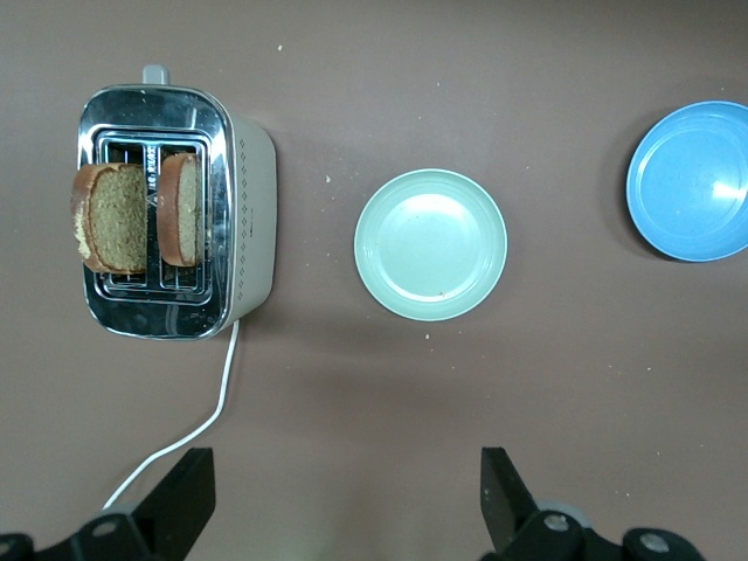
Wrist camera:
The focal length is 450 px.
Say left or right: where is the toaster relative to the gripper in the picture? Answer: left
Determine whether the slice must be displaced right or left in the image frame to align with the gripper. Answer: right
